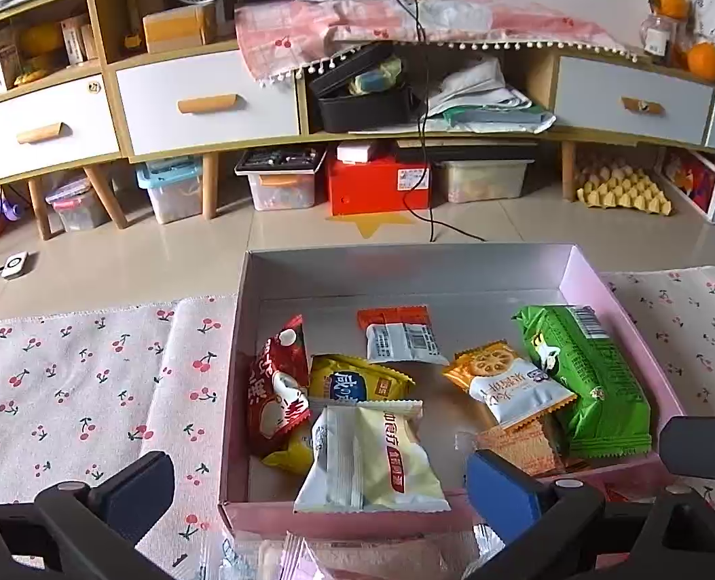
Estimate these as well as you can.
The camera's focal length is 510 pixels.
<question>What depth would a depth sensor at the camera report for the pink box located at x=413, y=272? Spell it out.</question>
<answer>Fifteen inches</answer>
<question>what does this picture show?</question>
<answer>it shows a shallow open box of wrapped snacks on a cherry-print cloth in front of a low cabinet.</answer>
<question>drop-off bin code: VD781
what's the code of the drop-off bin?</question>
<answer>the drop-off bin code is VD781.</answer>
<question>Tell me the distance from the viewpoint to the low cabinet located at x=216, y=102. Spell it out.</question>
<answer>Thirty-seven inches</answer>
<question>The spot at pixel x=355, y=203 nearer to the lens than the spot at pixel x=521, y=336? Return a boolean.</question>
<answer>False</answer>
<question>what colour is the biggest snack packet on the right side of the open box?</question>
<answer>it's green.</answer>
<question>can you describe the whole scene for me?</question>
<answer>an open box holding several packaged snacks sits on a cherry-patterned cloth, with dark gripper parts at the bottom edges of the view. behind it is a low wooden cabinet with white drawers, and storage tubs and a tray of eggs are tucked underneath. a pink cloth with a pom-pom trim hangs over the top of the cabinet.</answer>
